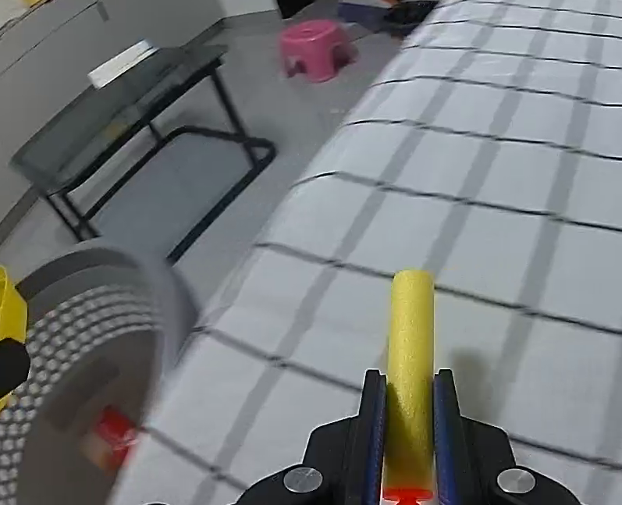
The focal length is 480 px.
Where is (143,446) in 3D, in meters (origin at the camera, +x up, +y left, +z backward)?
(-0.072, 0.067, -0.166)

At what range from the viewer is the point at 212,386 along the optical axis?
17.5 centimetres

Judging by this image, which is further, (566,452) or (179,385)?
(179,385)

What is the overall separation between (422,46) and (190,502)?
30.1cm

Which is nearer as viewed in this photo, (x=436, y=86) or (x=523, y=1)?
(x=436, y=86)

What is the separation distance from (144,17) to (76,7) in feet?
1.505

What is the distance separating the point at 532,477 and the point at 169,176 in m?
1.877

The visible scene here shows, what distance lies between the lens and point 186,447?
6.34 inches

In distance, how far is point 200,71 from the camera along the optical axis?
1318 mm

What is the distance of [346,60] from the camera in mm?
1987

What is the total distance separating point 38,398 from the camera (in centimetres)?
36.5

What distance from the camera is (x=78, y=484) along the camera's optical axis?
38.0cm

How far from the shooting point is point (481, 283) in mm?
166

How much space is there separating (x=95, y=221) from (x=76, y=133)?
52.6 cm

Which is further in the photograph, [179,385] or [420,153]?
[420,153]

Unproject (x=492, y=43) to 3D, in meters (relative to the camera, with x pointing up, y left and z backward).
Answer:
(0.143, -0.116, -0.285)

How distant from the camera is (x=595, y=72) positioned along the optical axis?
0.764 feet
